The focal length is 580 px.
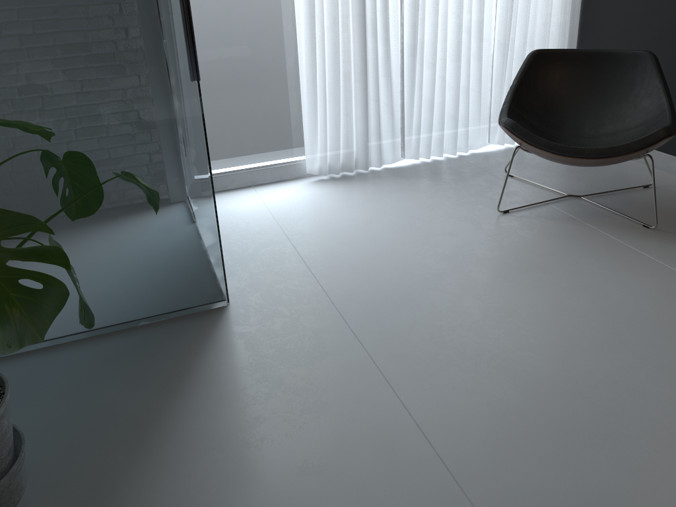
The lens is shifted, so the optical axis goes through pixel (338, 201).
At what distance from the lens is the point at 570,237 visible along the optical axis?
2.56 metres

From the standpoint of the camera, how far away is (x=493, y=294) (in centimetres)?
216

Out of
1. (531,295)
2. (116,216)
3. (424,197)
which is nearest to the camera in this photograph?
(116,216)

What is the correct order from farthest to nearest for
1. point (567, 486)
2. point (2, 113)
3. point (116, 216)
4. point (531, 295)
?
point (531, 295), point (116, 216), point (2, 113), point (567, 486)

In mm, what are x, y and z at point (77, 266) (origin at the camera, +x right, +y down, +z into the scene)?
(-865, 216, 1938)

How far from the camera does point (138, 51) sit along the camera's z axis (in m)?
1.78

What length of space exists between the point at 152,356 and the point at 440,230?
1.39 m

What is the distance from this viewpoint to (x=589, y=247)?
2463 mm

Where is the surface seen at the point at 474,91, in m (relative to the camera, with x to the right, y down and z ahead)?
(0.83, -0.67, 3.57)

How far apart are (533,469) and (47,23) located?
1.77 m

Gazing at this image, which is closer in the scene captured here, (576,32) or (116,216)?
(116,216)

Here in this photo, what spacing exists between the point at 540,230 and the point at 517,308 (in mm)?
684

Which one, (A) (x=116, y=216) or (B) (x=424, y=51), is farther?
(B) (x=424, y=51)

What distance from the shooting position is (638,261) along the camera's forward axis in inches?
92.2

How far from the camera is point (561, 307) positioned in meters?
2.06

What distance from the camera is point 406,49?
3.33 metres

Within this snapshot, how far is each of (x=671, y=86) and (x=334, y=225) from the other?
77.6 inches

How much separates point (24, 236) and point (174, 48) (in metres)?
0.76

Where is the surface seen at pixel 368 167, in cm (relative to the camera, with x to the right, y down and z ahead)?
(18, -20, 346)

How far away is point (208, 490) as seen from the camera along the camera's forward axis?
55.6 inches

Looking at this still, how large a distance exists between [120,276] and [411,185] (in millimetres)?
1720

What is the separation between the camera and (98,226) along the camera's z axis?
1.92m

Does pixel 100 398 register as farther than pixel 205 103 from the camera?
No
